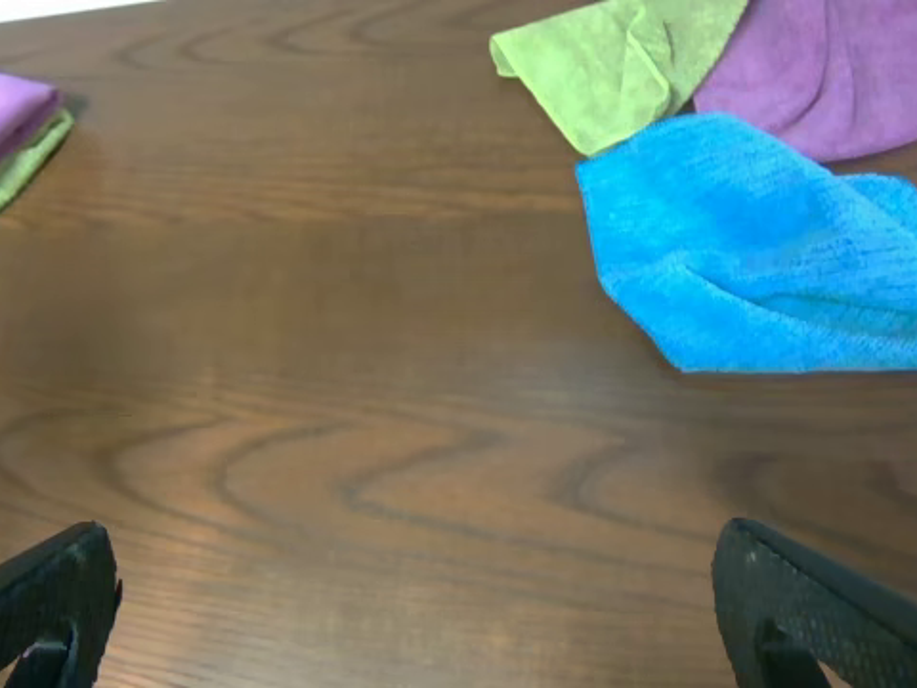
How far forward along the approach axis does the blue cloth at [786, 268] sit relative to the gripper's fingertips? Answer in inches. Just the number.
11.3

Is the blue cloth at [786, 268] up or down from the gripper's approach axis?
down

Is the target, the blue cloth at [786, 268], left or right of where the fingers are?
right

